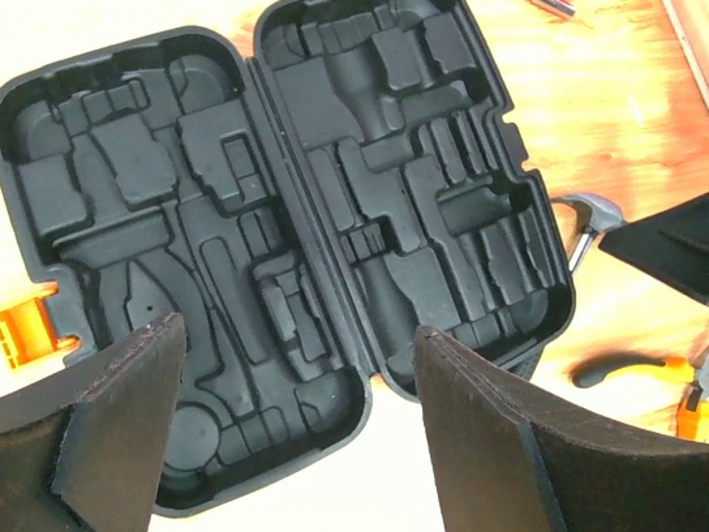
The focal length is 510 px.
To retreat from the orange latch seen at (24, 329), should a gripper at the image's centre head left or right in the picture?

Right

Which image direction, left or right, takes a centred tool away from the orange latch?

Right

